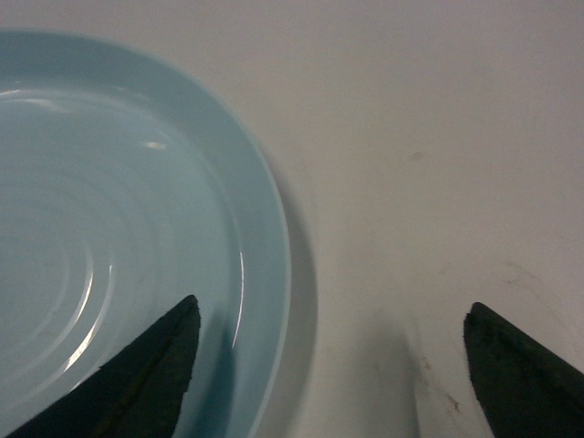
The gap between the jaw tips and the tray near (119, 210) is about 8 cm.
